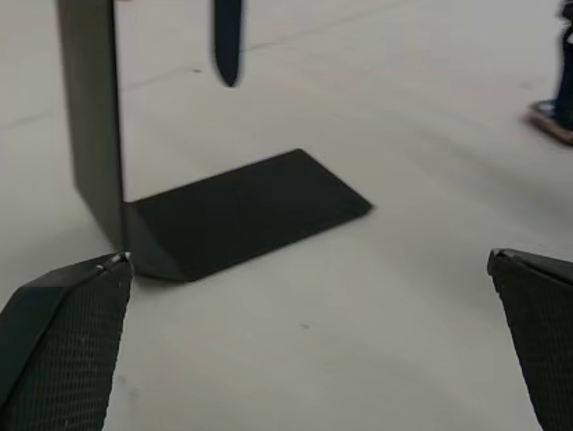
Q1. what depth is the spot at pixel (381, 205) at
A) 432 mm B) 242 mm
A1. B)

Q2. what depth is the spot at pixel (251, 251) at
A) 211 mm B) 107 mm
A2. A)

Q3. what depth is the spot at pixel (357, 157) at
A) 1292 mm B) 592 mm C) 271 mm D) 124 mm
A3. C)

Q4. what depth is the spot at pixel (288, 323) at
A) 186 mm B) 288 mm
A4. A)

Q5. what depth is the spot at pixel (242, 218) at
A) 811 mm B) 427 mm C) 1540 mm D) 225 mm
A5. D)

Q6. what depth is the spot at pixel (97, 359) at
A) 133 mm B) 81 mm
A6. B)

